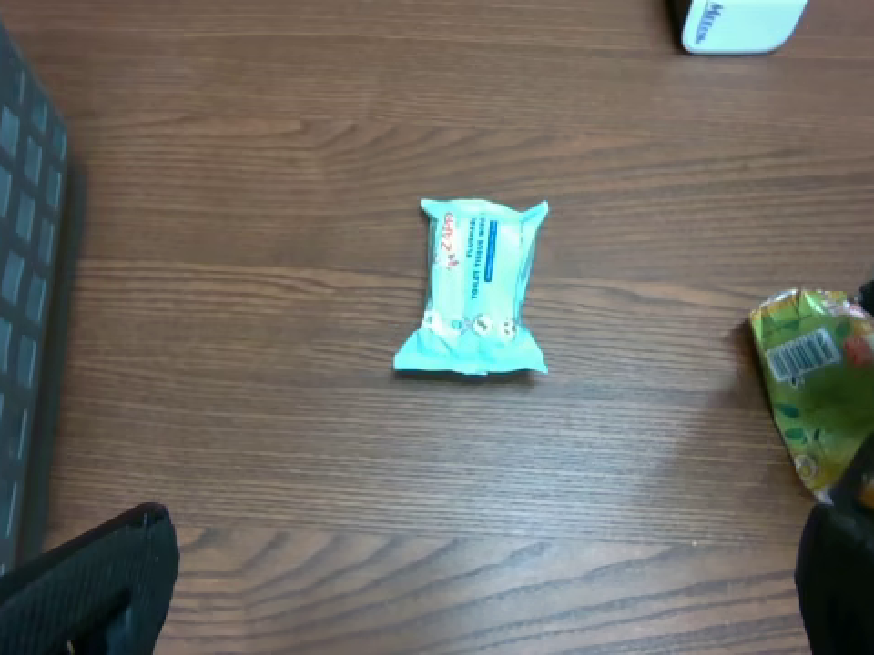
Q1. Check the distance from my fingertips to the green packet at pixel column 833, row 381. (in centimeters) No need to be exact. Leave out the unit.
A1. 30

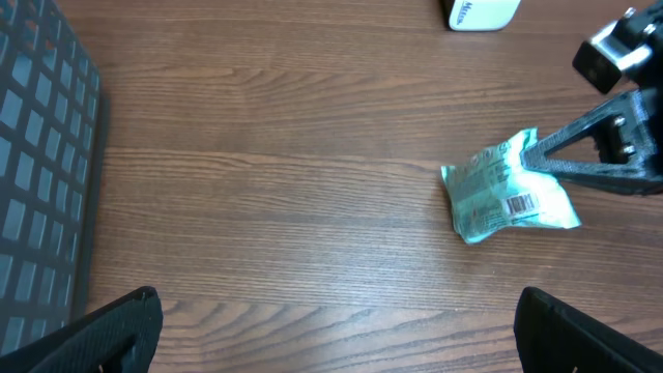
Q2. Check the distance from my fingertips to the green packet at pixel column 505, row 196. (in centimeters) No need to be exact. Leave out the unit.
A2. 23

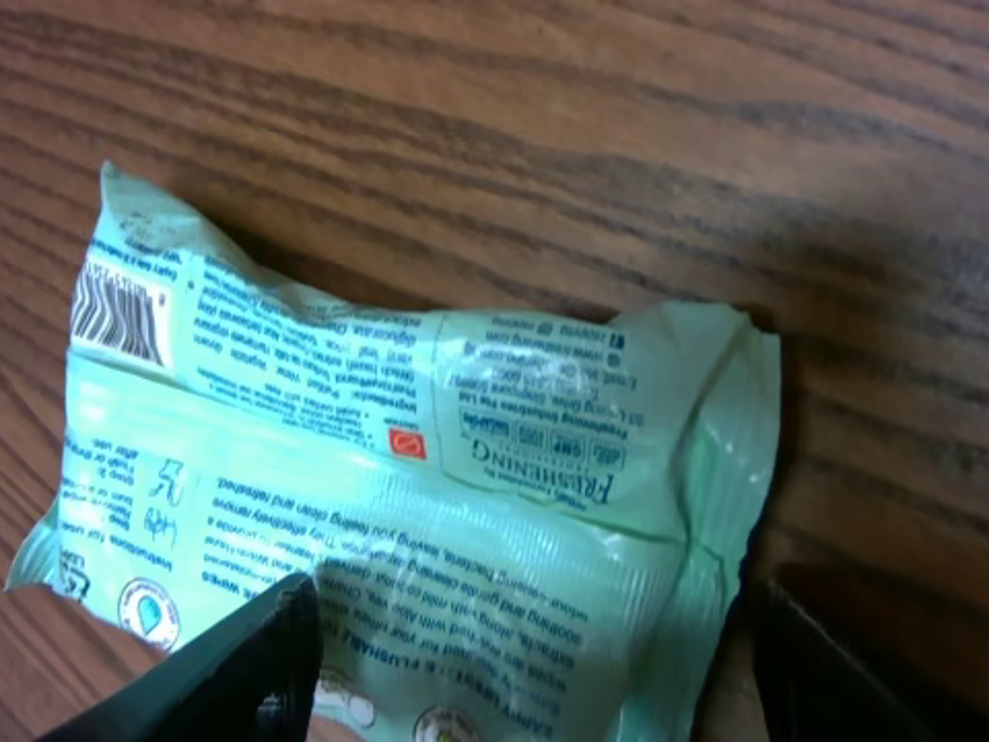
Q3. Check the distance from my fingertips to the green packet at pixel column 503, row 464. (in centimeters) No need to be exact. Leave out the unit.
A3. 2

